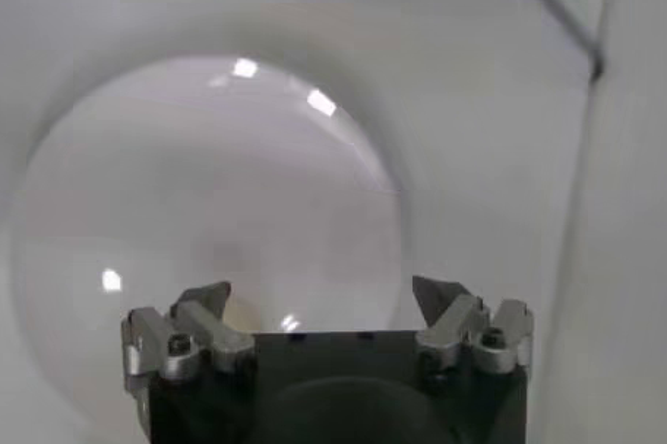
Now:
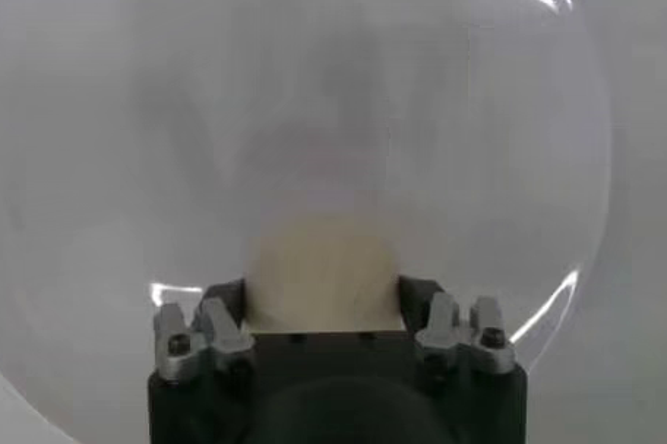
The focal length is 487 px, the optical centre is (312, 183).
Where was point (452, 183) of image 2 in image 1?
[315, 295]
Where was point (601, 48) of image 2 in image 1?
[426, 239]
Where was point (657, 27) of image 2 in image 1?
[462, 235]
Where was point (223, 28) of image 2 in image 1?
[207, 167]
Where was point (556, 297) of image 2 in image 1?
hidden
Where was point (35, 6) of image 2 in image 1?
[103, 128]
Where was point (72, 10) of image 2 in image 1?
[123, 134]
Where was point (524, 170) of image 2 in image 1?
[359, 299]
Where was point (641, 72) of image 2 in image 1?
[446, 259]
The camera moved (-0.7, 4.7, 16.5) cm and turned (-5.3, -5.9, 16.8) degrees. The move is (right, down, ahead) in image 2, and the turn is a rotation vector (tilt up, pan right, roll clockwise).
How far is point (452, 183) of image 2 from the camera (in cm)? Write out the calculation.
In image 1: (315, 295)
Lens distortion: small
Without the rotation = (315, 295) rotated by (5.3, 5.9, -16.8) degrees = (390, 237)
Shift in x = 390 − 452 = -62 px
Pixels from centre = 390 − 312 = 78 px
Depth = (focal length × move right − pixels from centre × move ahead) / shift = (487 × (-0.7) − 78 × 16.5) / (-62) = (-340.9 − 1287) / (-62) = -1627.9 / (-62) = 26.3 cm
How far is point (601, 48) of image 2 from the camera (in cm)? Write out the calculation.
In image 1: (426, 239)
Lens distortion: small
Without the rotation = (426, 239) rotated by (5.3, 5.9, -16.8) degrees = (484, 152)
Shift in x = 484 − 601 = -117 px
Pixels from centre = 484 − 312 = 172 px
Depth = (focal length × move right − pixels from centre × move ahead) / shift = (487 × (-0.7) − 172 × 16.5) / (-117) = (-340.9 − 2838) / (-117) = -3178.9 / (-117) = 27.2 cm
